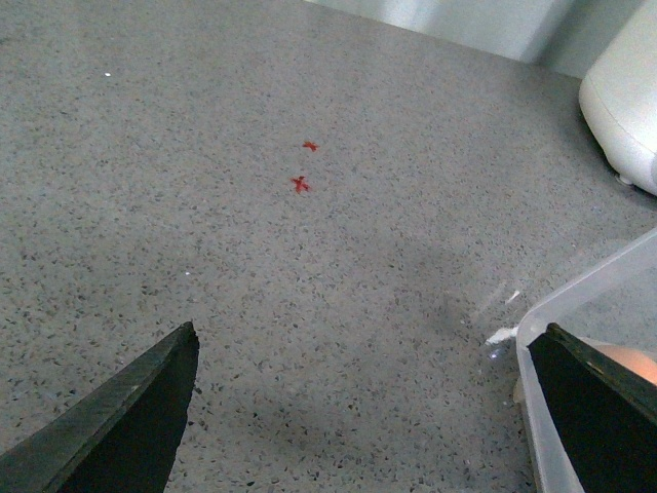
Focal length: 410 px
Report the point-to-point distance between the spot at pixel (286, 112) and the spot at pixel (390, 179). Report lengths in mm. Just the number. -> 106
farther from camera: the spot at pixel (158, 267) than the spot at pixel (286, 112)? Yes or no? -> no
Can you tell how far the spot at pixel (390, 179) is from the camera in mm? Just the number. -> 311
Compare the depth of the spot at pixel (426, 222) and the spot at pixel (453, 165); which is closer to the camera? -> spot at pixel (426, 222)
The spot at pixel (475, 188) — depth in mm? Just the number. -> 329
